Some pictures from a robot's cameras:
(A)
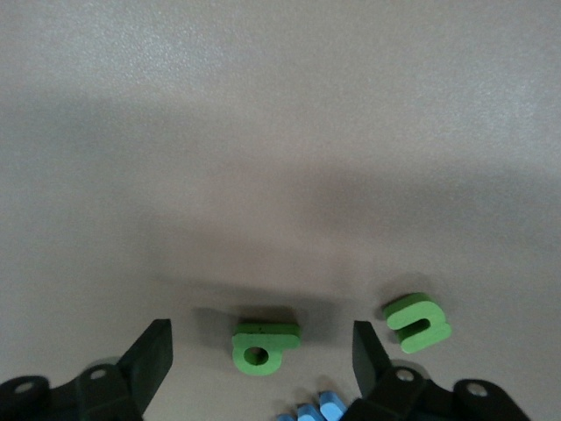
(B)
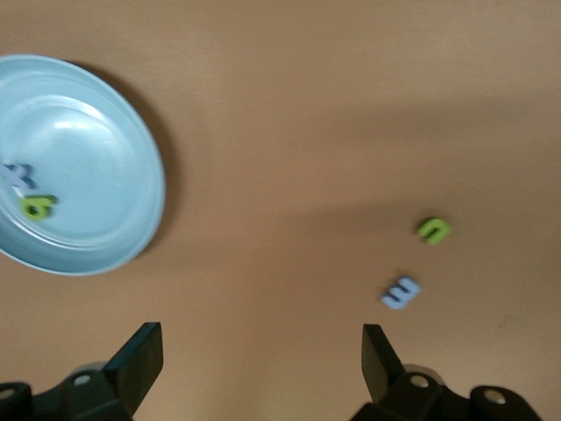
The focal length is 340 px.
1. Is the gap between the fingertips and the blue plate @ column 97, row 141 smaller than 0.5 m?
yep
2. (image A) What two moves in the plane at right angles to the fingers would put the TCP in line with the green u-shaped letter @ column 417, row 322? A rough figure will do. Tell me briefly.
Approximately 0.07 m right and 0.01 m up.
